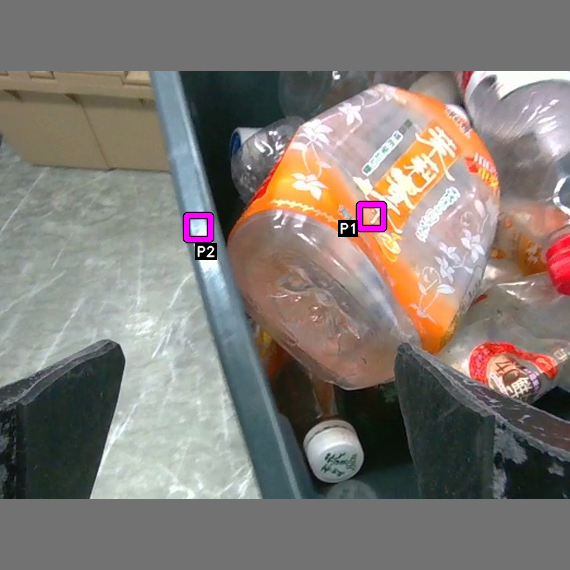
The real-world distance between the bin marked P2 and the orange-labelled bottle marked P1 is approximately 3.5 inches.
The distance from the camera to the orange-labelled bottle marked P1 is 8.2 inches.
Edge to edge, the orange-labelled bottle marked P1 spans 4.2 inches.
